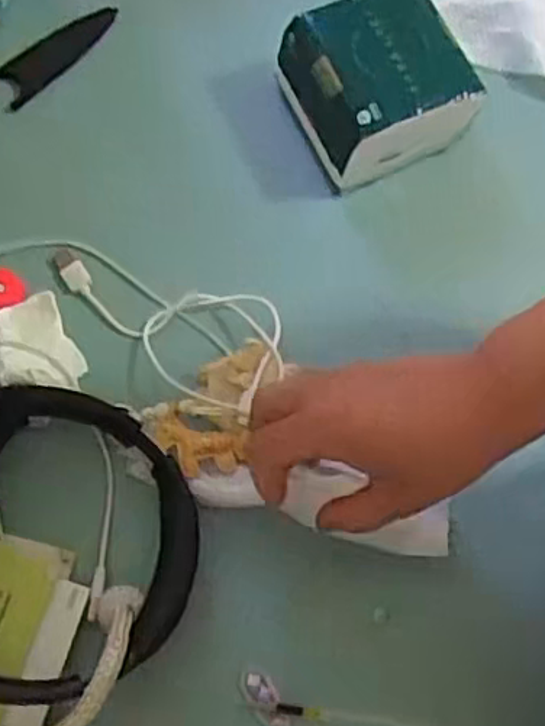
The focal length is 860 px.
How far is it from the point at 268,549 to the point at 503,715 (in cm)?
14.5

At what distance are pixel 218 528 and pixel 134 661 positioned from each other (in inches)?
3.54

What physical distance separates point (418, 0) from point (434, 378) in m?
0.258

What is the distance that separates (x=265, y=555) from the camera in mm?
476

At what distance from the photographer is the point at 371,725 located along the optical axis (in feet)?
1.457

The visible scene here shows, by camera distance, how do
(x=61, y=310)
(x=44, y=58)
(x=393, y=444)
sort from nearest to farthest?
(x=393, y=444) < (x=61, y=310) < (x=44, y=58)

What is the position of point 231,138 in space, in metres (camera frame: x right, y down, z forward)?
(-0.029, -0.152, 0.595)

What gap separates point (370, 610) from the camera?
0.469 m

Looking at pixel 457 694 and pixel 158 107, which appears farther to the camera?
pixel 158 107

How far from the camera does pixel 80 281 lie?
523 millimetres

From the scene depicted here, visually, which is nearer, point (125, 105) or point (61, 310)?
point (61, 310)

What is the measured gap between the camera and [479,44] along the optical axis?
0.602 m

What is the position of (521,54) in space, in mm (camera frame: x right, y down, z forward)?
(162, -202, 594)

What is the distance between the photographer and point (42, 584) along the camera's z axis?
448 millimetres

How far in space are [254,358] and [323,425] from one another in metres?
0.094

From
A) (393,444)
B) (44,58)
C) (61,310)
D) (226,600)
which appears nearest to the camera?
(393,444)

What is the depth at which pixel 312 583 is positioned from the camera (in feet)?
1.552

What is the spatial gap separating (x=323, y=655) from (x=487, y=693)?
8.5cm

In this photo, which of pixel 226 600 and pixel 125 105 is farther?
pixel 125 105

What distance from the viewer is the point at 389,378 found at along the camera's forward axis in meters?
0.412

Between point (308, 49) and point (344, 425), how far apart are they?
23.7 cm

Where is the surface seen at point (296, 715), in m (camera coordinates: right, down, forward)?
(0.013, 0.186, 0.446)

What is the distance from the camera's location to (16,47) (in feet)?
1.888
